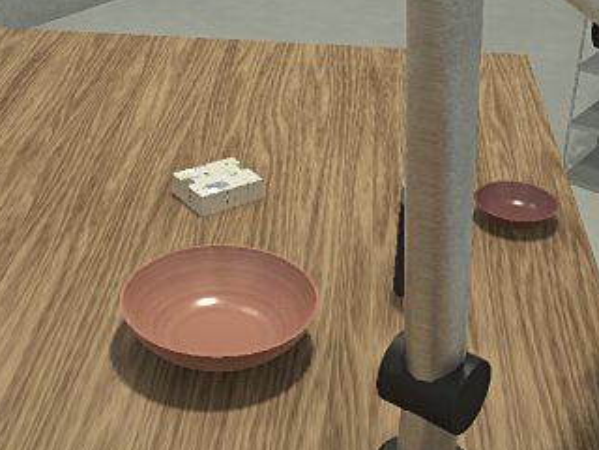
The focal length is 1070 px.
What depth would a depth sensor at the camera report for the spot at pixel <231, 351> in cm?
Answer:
Its depth is about 103.2 cm.
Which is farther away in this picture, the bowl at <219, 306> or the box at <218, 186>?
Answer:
The more distant is the box.
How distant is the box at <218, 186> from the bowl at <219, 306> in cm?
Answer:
Estimated: 21.8 cm.
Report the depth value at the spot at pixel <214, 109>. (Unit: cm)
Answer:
The depth is 153.3 cm.
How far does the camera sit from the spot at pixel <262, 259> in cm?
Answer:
It's about 110.3 cm away.
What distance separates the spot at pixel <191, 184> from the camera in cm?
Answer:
It's roughly 127.2 cm from the lens.
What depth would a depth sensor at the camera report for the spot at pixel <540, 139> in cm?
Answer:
Estimated at 147.9 cm.
